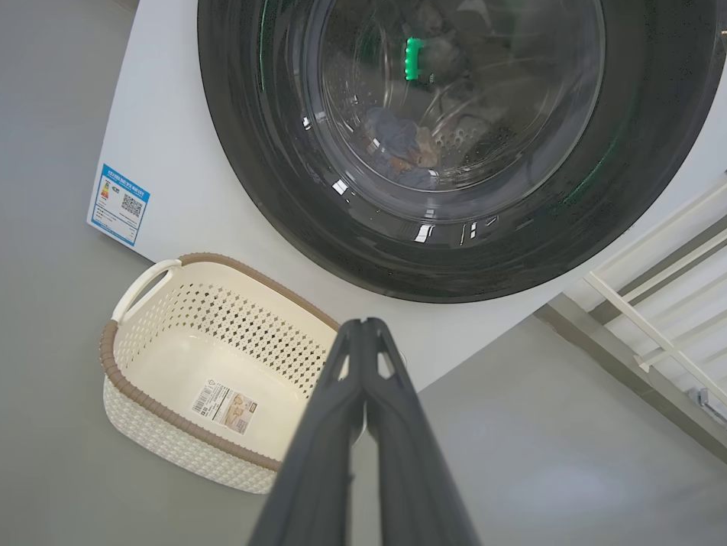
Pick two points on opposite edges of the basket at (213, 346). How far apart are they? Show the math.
Physical size ≈ 23.3 cm
Edge pixels: (165, 458), (248, 268)
Size in pixels = √((248 - 165)² + (458 - 268)²) = 207 px
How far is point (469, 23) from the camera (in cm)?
37.0
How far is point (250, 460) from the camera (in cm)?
34.0
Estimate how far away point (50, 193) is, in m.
0.537
